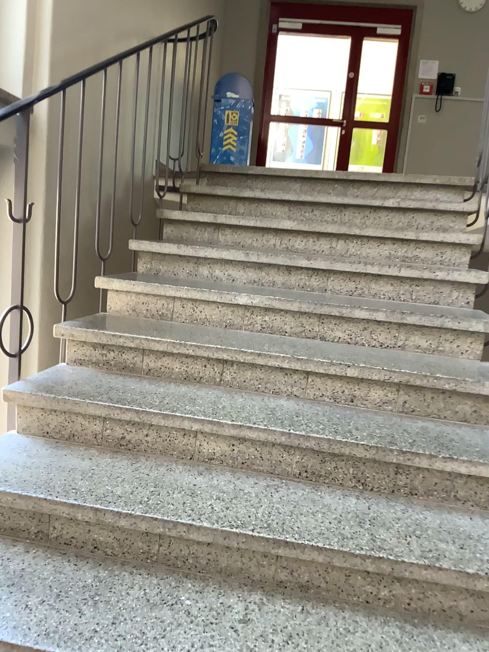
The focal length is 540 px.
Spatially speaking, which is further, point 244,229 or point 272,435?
point 244,229

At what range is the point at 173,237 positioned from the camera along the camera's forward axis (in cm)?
281

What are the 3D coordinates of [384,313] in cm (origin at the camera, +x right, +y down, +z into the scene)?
(55, -2, 210)

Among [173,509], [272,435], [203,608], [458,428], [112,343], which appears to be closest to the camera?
[203,608]

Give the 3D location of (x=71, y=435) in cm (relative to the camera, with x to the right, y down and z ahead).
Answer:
(-56, 38, 177)

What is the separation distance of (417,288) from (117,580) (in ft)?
5.34

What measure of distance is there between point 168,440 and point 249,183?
1930 mm

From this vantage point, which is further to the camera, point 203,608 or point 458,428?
point 458,428

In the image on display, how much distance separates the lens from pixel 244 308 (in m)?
2.24

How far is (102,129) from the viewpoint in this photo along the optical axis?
2.70m

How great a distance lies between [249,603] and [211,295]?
125 centimetres

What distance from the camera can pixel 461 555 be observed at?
132cm

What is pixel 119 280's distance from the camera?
2.32m

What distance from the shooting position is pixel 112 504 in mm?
1415

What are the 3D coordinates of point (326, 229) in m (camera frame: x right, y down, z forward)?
(0.41, -0.45, 2.70)

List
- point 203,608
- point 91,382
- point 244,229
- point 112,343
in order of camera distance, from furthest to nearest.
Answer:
point 244,229 > point 112,343 > point 91,382 > point 203,608

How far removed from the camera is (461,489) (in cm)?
155

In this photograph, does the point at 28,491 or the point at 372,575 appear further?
the point at 28,491

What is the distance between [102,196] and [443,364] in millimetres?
1628

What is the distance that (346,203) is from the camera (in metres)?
3.03

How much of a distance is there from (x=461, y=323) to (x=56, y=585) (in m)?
1.56

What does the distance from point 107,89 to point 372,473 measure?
229 centimetres

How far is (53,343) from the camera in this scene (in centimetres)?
206
